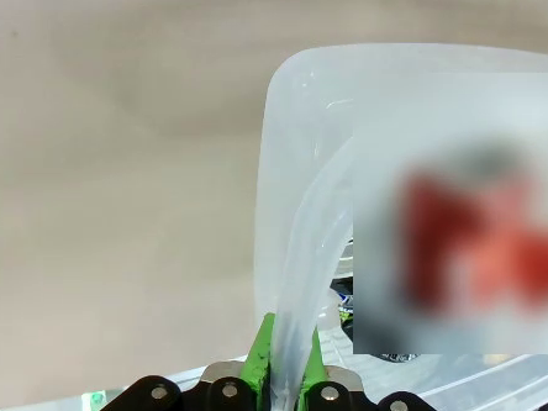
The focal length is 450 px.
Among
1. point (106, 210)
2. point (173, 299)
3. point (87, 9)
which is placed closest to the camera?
point (87, 9)

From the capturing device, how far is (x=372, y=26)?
0.996ft

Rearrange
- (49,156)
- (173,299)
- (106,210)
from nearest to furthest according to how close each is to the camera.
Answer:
1. (49,156)
2. (106,210)
3. (173,299)

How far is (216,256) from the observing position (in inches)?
14.16

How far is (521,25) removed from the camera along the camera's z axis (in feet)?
1.131

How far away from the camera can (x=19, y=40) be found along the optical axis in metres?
0.229

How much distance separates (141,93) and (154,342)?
0.229 metres

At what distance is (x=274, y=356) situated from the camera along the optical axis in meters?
0.126

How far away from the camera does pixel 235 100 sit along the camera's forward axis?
30.0cm

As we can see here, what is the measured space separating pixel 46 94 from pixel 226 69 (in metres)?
0.118

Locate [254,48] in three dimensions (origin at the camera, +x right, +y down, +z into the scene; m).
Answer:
(-0.012, -0.104, 0.285)

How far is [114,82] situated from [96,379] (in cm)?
28.3

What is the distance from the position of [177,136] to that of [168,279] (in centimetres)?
12.4

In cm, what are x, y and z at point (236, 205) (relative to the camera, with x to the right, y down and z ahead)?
(-2.9, 0.0, 34.3)

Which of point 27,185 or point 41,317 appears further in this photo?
point 41,317

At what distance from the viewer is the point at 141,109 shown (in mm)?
280

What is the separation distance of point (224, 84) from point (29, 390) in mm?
340

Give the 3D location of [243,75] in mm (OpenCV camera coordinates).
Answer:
(-20, -87, 292)

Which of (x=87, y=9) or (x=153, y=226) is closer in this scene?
(x=87, y=9)

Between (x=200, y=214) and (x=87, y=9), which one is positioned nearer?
(x=87, y=9)

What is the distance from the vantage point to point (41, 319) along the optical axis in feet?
1.087

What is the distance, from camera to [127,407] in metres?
0.096

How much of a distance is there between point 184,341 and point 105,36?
0.905ft
